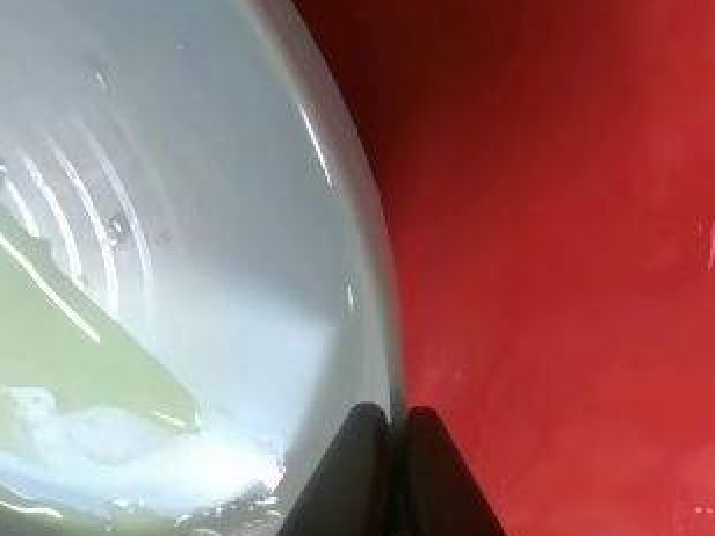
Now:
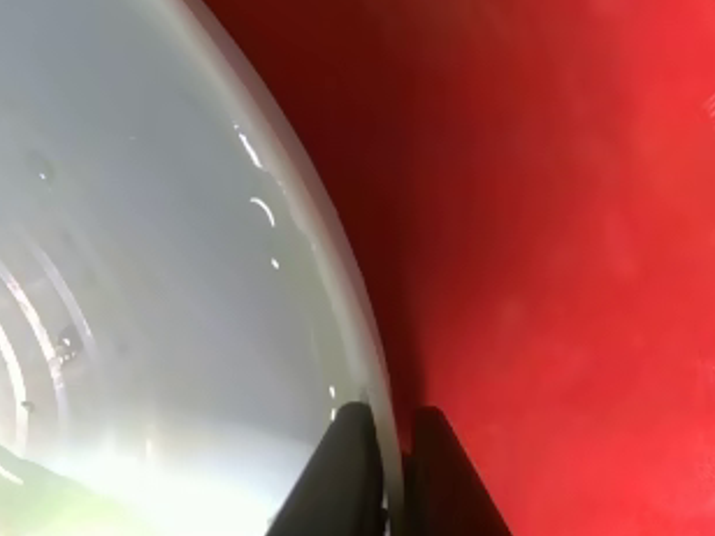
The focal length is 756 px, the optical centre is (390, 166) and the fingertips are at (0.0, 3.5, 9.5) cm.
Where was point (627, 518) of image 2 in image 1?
[691, 409]
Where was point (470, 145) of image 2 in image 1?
[595, 25]
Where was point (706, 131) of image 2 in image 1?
out of view
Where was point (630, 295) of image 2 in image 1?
out of view
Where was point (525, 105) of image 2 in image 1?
out of view
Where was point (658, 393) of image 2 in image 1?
out of view
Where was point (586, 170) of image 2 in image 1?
[712, 62]
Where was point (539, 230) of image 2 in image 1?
[653, 120]
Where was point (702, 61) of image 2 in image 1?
out of view
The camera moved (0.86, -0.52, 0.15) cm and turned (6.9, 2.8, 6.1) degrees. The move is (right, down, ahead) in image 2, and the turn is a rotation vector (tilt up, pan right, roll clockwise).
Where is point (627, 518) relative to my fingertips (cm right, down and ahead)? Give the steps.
In image 1: (691, 409)
Lens distortion: small
Corrected for the turn = (691, 409) rotated by (-6.9, -2.8, -6.1) degrees = (691, 475)
Disparity in x = 691 - 627 = 64 px
Pixels from centre = 691 - 390 = 301 px
Depth = (focal length × move right - pixels from centre × move ahead) / disparity = (756 × 0.86 - 301 × 0.15) / 64 = (650.16 - 45.15) / 64 = 605.01 / 64 = 9.5 cm
Right of the camera = (x - centre x) × depth / focal length = (627 - 390) × 9.5 / 756 = 3.0 cm
Down from the camera = (y - centre y) × depth / focal length = (518 - 166) × 9.5 / 756 = 4.4 cm
From the fingertips = (right, down, depth) - fingertips = (3.0, 4.4, 9.5) - (0.0, 3.5, 9.5) = (3.0, 0.9, 0.0) cm
Is that point where the fingertips would close? maybe
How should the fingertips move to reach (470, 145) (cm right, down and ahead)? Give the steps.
In image 1: (595, 25)
Lens distortion: small
Corrected for the turn = (595, 25) rotated by (-6.9, -2.8, -6.1) degrees = (542, 100)
Disparity in x = 542 - 470 = 72 px
Pixels from centre = 542 - 390 = 152 px
Depth = (focal length × move right - pixels from centre × move ahead) / disparity = (756 × 0.86 - 152 × 0.15) / 72 = (650.16 - 22.8) / 72 = 627.36 / 72 = 8.7 cm
Right of the camera = (x - centre x) × depth / focal length = (470 - 390) × 8.7 / 756 = 0.9 cm
Down from the camera = (y - centre y) × depth / focal length = (145 - 166) × 8.7 / 756 = -0.2 cm
From the fingertips = (right, down, depth) - fingertips = (0.9, -0.2, 8.7) - (0.0, 3.5, 9.5) = (0.9, -3.7, -0.8) cm
Is that point where the fingertips would close? no
